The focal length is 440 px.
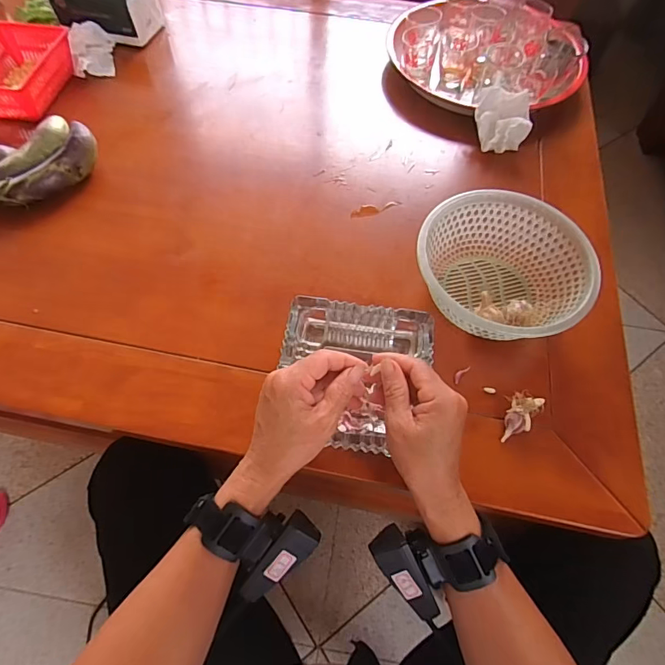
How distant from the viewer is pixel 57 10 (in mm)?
690

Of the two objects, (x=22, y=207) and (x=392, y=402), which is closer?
(x=392, y=402)

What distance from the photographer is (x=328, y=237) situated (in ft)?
1.779

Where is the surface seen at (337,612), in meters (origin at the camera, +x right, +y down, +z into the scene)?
(0.009, 0.520, 0.818)

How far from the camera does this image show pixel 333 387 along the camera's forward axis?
0.352 m

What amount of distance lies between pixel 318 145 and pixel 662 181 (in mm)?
1321

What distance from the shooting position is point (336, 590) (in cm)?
83.4

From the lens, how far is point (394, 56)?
2.254 ft

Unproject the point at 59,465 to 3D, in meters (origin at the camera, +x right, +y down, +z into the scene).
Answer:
(-0.568, 0.276, 0.912)

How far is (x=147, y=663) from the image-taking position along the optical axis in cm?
28.9

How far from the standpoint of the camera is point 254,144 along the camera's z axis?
0.625 m

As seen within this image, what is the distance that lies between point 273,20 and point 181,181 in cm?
42.1

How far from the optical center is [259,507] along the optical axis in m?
0.328

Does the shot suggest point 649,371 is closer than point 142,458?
No

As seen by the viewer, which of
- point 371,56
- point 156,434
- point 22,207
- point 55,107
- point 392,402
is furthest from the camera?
point 371,56

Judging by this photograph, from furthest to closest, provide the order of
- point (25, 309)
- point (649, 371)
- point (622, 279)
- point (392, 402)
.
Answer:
point (622, 279) > point (649, 371) > point (25, 309) > point (392, 402)

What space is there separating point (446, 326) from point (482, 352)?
48mm

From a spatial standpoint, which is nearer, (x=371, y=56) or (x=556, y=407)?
(x=556, y=407)

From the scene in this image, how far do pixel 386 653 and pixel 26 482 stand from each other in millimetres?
774

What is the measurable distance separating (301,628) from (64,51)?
1.024 metres

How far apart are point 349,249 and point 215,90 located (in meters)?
0.374

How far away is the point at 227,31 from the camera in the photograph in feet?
2.626

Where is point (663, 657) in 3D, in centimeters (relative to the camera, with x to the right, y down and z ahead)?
(61.9, 60.8, 82.2)
